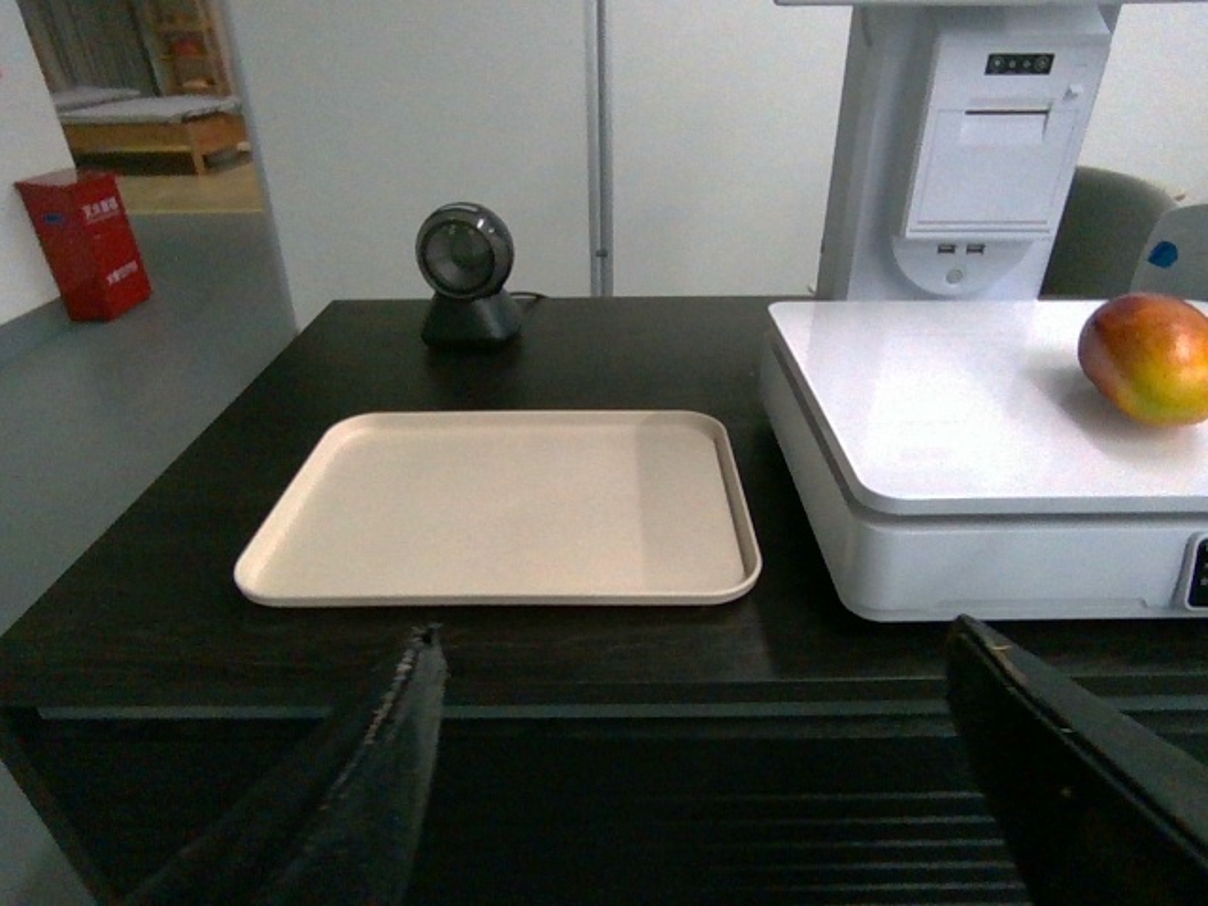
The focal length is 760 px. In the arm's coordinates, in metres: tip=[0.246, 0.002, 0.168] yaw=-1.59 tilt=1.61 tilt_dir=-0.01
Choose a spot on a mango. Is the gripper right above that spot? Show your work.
Mango: at (1144, 357)
Where the gripper would land: below the picture
Offset right in the picture ~ 0.261 m
Offset up in the picture ~ 0.294 m
Picture right, in the arm's axes = (cos(yaw), sin(yaw)) = (cos(-1.59), sin(-1.59)) = (-0.019, -1.000)
Picture up, in the arm's axes = (-sin(yaw), cos(yaw)) = (1.000, -0.019)
Move = offset right * picture right + offset up * picture up = 0.261 * (-0.019, -1.000) + 0.294 * (1.000, -0.019) = (0.289, -0.267) m
Target = tip + move = (0.246, 0.002) + (0.289, -0.267) = (0.535, -0.265) m
Distance to move = sqrt(0.289**2 + (-0.267)**2) = 0.393 m
Lined up (within 0.02 m)? 0.393 >= 0.02, so no
